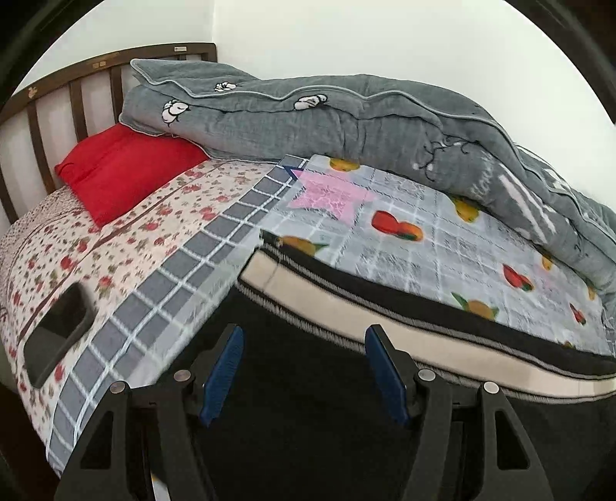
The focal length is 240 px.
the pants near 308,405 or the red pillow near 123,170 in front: pants
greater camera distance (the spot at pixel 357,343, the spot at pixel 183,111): spot at pixel 183,111
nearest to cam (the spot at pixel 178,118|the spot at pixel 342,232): spot at pixel 342,232
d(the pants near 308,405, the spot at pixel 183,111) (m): 0.54
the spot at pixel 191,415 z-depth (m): 0.06
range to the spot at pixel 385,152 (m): 0.40
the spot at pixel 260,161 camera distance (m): 0.45
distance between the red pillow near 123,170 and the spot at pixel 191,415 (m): 0.48
